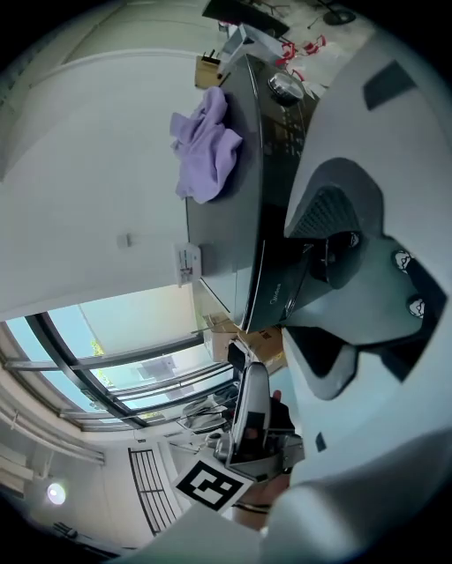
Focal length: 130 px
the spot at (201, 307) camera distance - 154.6 centimetres
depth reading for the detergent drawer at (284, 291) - 24.5 centimetres
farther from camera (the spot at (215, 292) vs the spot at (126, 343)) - the spot at (126, 343)
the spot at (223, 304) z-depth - 35.3 centimetres
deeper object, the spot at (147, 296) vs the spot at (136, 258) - the spot at (147, 296)
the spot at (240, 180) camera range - 17.9 centimetres
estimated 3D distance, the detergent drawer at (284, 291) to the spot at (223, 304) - 16.5 centimetres
